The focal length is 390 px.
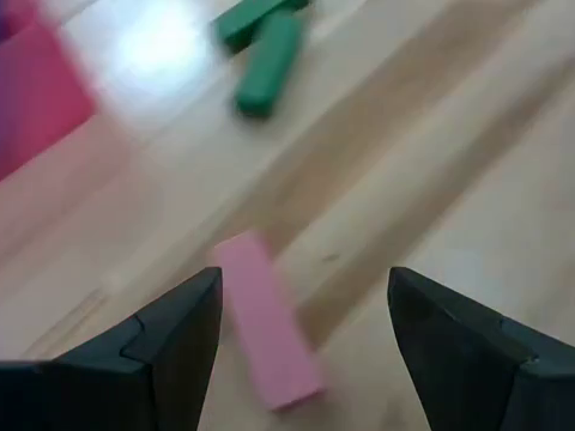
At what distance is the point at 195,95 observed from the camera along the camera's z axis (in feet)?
0.803

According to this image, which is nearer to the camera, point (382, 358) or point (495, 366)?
point (495, 366)

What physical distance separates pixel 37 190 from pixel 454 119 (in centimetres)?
24.4

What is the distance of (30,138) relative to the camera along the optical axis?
23.0 cm

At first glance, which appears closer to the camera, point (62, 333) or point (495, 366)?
point (495, 366)

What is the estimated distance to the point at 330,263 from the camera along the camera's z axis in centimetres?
18.6

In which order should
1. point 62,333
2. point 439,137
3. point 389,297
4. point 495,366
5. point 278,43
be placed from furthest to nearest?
point 278,43 → point 439,137 → point 62,333 → point 389,297 → point 495,366

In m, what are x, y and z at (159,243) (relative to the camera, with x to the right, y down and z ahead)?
(-0.067, 0.015, 0.202)

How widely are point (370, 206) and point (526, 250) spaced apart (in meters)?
0.072

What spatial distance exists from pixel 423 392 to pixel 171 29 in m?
0.280

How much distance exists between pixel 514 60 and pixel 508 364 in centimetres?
22.2

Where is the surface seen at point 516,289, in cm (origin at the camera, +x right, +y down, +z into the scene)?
(10.0, 3.2, 17.2)

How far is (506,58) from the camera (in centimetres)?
22.9

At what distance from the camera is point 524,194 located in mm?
191

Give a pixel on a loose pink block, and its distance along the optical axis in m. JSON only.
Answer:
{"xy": [266, 322], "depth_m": 0.164}

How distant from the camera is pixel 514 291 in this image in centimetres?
17.1

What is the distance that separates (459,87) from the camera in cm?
22.3

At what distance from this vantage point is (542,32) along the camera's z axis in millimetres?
234
